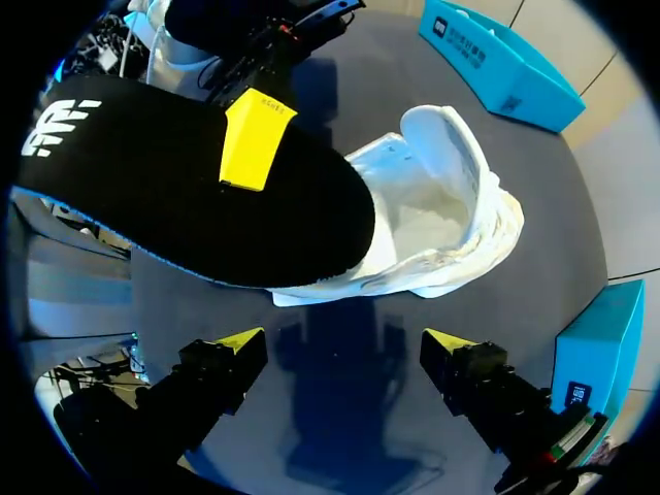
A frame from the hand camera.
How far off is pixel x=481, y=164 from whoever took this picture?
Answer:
6.3 centimetres
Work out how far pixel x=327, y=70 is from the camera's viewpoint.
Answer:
27.9 centimetres
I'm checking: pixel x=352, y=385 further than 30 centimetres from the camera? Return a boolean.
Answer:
false
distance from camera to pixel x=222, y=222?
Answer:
7.2 centimetres
